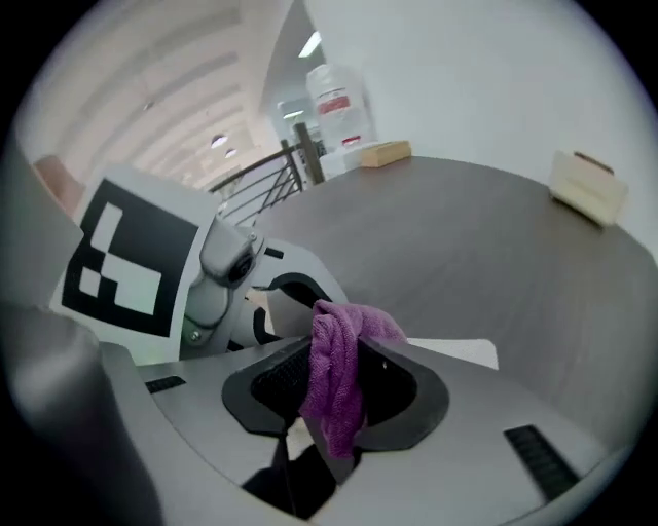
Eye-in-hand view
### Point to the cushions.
I can't tell, because I don't see any cushions.

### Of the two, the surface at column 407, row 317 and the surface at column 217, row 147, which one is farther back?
The surface at column 217, row 147 is the farther one.

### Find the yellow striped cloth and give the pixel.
The camera can't see the yellow striped cloth from here.

